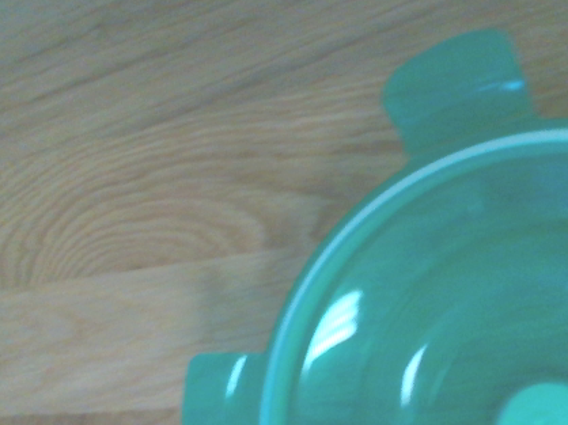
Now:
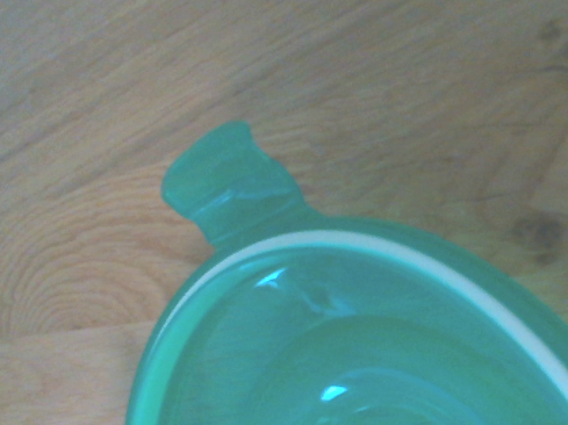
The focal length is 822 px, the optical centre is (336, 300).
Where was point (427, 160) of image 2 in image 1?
out of view
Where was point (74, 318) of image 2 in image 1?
[132, 258]
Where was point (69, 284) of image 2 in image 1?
[130, 223]
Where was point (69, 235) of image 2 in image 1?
[135, 174]
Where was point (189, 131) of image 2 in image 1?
[312, 69]
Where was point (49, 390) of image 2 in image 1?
[87, 335]
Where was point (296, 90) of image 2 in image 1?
[452, 31]
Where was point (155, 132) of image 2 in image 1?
[267, 71]
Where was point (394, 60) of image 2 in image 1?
out of view
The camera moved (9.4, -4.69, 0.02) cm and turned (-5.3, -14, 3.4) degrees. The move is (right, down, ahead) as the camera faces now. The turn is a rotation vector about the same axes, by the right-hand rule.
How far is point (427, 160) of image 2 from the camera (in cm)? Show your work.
Match in image 1: out of view, so can't triangulate
Depth ≈ 18.6 cm
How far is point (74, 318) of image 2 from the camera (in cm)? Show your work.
Match in image 1: (132, 258)
Lens distortion: small
Corrected for the turn = (132, 258) rotated by (5.3, 14, -3.4) degrees = (332, 189)
Disparity in x = 332 - 74 = 258 px
Pixels from centre = 332 - 336 = -4 px
Depth = (focal length × move right - pixels from centre × move ahead) / disparity = (822 × 9.4 - (-4) × 0.02) / 258 = (7726.8 - (-0.08)) / 258 = 7726.88 / 258 = 29.9 cm
